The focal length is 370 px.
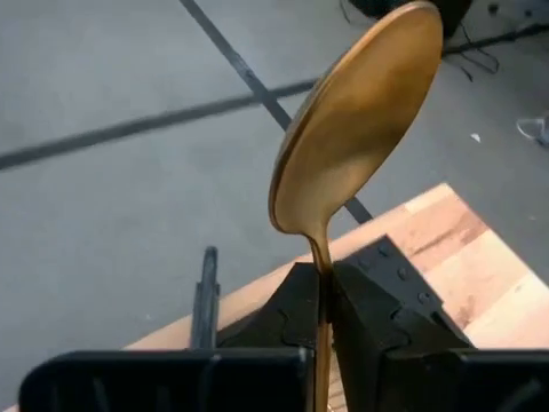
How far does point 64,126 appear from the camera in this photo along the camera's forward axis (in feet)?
4.875

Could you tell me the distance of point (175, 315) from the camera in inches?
43.44

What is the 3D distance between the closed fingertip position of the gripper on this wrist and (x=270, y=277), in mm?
170

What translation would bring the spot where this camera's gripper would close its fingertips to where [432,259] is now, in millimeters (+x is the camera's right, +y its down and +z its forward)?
(117, 26, 195)

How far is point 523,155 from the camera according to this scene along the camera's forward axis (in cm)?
182.2

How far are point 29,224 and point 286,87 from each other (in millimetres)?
1253

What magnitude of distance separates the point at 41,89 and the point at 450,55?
2274 mm

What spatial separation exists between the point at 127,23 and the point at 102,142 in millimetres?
877

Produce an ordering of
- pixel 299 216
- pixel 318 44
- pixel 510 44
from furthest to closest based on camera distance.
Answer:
1. pixel 510 44
2. pixel 318 44
3. pixel 299 216

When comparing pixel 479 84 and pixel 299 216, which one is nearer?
pixel 299 216

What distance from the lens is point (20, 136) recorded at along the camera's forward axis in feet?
4.664

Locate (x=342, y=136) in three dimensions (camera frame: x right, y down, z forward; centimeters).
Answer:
(1.8, -1.8, 9.8)

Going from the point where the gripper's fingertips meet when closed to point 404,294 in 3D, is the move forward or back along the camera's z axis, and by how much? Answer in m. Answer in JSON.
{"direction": "forward", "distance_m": 0.147}

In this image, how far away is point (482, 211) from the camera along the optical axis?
5.067ft

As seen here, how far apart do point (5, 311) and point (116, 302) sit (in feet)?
0.933

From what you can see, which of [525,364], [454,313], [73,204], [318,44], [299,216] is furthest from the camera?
[318,44]

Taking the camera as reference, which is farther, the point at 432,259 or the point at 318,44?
the point at 318,44

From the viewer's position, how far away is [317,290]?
82 mm

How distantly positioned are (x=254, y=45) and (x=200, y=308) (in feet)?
6.758

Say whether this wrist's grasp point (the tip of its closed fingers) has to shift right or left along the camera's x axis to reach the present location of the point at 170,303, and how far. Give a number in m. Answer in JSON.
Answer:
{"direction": "left", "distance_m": 0.325}

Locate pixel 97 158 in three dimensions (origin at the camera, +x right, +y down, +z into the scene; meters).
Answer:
(-0.658, -0.177, 1.408)

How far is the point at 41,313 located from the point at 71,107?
34.72 inches

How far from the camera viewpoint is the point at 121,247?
3.969 ft

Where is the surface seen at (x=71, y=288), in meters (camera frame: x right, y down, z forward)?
(-0.595, 0.244, 1.106)

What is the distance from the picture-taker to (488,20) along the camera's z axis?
8.936ft

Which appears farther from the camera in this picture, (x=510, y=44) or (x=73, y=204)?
(x=510, y=44)

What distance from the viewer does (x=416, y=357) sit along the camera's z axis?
5.1 cm
